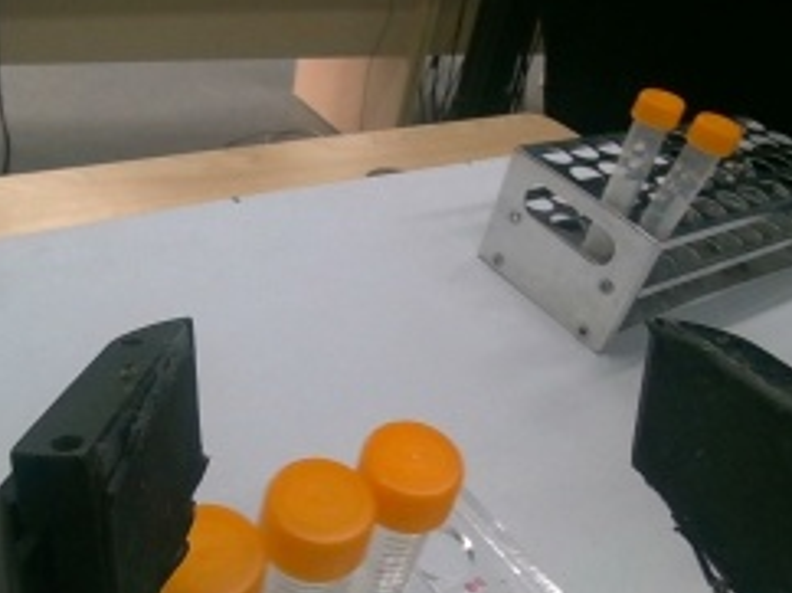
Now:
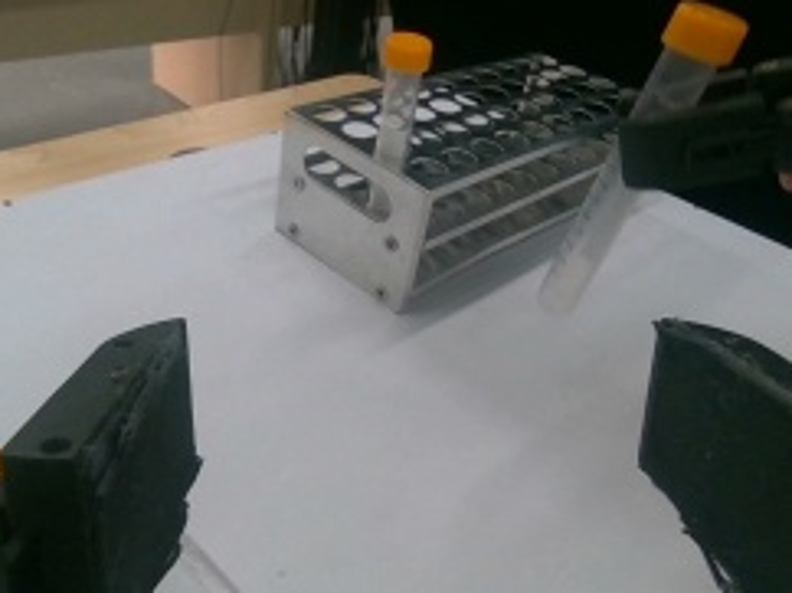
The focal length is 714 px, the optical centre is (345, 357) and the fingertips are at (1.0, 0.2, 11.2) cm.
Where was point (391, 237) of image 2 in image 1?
[606, 280]
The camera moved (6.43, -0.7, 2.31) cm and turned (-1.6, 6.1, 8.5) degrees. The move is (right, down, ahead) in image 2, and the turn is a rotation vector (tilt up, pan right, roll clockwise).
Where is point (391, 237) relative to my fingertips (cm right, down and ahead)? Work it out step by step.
Match in image 1: (606, 280)
Lens distortion: small
Without the rotation = (606, 280) rotated by (1.6, -6.1, -8.5) degrees = (509, 231)
Parallax in x = 509 − 391 = 118 px
Pixels from centre = 509 − 345 = 164 px
Depth = (focal length × move right − pixels from centre × move ahead) ÷ parallax = (714 × 6.43 − 164 × 2.31) ÷ 118 = (4591.02 − 378.84) ÷ 118 = 4212.18 ÷ 118 = 35.7 cm
Right of the camera = (x − centre x) × depth ÷ focal length = (391 − 345) × 35.7 ÷ 714 = 2.3 cm
Down from the camera = (y − centre y) × depth ÷ focal length = (237 − 357) × 35.7 ÷ 714 = -6.0 cm
Offset = (right, down, depth) − fingertips = (2.3, -6.0, 35.7) − (1.0, 0.2, 11.2) = (1.3, -6.2, 24.5) cm
Between the fingers? no
